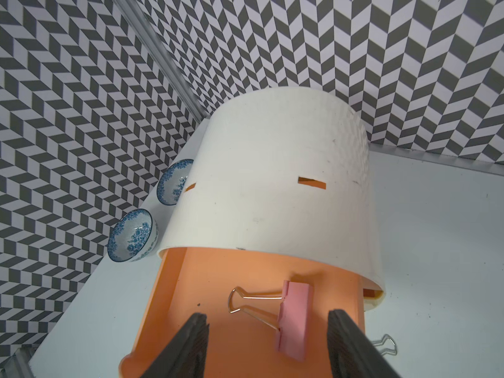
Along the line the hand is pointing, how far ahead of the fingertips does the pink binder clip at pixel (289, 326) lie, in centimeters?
About 4.1 centimeters.
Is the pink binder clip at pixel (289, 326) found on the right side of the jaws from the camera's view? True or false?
True.
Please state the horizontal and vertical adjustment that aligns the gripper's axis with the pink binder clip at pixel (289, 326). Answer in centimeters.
Right 2.4 centimeters, down 6.5 centimeters.
